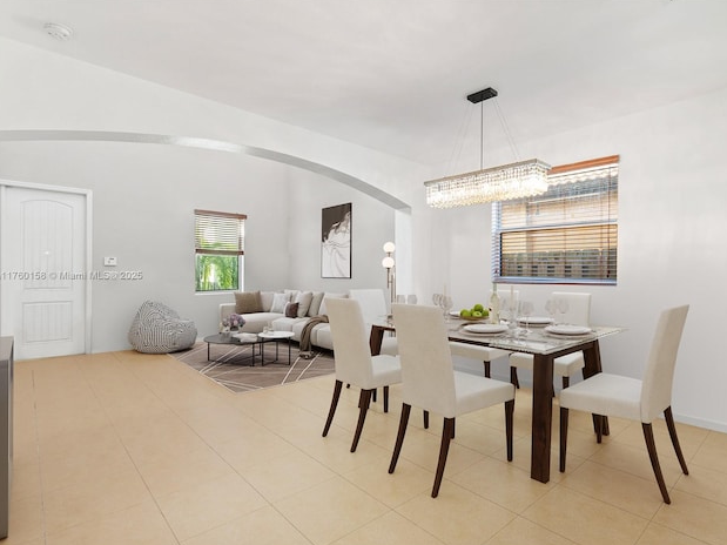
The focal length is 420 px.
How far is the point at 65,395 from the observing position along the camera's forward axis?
12.6ft

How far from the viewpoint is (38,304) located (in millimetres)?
5311

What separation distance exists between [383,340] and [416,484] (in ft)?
6.03

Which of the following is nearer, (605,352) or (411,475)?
(411,475)

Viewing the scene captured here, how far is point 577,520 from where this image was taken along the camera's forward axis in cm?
192

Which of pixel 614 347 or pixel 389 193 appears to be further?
pixel 389 193

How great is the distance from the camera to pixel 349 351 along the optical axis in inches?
110

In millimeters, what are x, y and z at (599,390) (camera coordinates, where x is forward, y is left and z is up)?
(2350, -1334, -668)

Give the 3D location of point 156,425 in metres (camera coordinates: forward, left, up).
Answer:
(3.10, 1.52, -1.13)

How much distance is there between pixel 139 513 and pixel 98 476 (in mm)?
556

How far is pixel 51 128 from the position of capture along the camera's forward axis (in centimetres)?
268

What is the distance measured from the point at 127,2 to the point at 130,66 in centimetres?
74

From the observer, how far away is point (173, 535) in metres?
1.82

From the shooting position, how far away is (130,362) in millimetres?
5215

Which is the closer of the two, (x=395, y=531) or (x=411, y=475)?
(x=395, y=531)

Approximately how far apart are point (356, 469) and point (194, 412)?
1633 mm

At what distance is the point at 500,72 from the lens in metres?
2.81

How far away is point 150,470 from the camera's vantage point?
7.90 feet

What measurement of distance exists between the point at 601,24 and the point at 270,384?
3.87m

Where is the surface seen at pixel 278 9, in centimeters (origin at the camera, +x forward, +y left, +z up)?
(218, 44, 136)

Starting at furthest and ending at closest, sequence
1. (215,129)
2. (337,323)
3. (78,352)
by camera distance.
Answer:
(78,352), (215,129), (337,323)

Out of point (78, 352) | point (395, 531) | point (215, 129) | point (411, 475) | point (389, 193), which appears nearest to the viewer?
point (395, 531)

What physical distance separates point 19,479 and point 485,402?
2.60 meters
